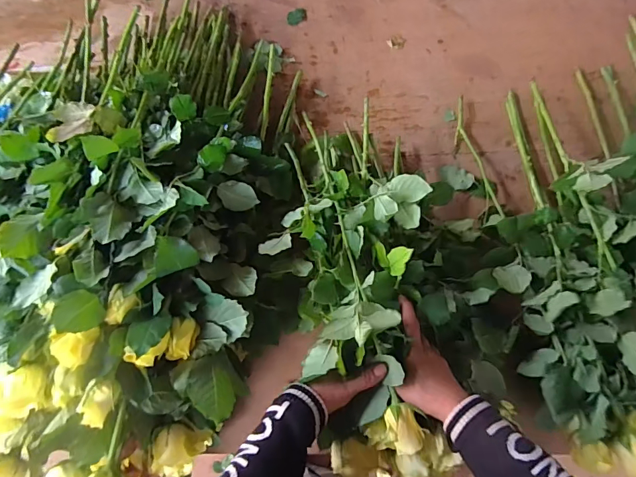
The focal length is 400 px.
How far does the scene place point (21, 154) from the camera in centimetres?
54.8

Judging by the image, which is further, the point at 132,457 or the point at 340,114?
the point at 340,114

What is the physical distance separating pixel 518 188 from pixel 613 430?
0.356 m

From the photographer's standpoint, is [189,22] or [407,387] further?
[189,22]

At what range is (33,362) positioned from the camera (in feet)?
1.390

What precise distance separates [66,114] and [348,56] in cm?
48.8

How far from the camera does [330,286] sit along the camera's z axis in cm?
50.8

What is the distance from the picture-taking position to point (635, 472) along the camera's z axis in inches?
17.83

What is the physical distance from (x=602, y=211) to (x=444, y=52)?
1.297 ft

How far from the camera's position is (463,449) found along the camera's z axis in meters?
0.402

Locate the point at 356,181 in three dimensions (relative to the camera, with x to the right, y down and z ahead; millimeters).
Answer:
(53, -78, 551)

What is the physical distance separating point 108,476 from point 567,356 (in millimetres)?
542

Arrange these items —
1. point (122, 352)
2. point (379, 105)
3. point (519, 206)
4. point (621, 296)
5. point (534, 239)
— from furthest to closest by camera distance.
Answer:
1. point (379, 105)
2. point (519, 206)
3. point (534, 239)
4. point (621, 296)
5. point (122, 352)

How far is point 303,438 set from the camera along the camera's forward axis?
41.5cm

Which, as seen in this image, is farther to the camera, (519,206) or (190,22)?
(190,22)

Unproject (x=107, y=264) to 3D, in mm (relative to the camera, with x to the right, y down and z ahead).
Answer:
(-246, 30, 464)

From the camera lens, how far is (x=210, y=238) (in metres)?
0.510

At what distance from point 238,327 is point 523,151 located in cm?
49.4

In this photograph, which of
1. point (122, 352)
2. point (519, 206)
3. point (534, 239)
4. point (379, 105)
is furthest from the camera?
point (379, 105)

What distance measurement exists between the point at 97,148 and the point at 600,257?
2.160 ft

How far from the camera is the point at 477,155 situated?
672 mm

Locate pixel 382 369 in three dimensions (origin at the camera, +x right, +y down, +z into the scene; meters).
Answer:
(0.071, 0.145, 0.450)

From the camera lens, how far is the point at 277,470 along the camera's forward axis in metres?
0.383
